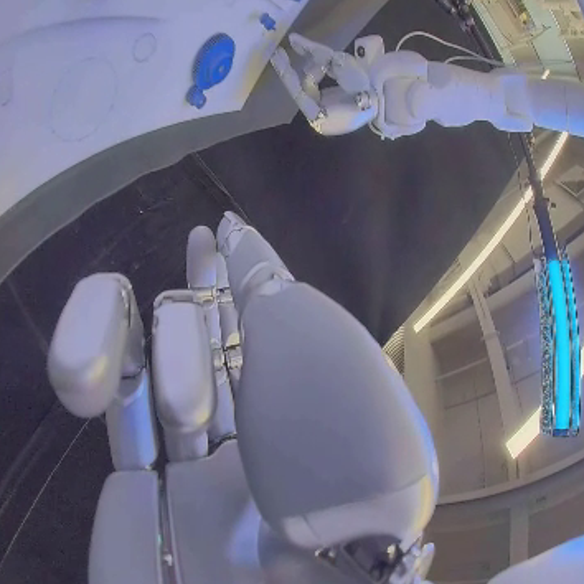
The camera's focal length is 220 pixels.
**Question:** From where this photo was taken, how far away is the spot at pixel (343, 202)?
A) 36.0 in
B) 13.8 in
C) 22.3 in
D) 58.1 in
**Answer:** A

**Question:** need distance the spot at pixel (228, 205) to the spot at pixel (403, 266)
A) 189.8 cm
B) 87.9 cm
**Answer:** B

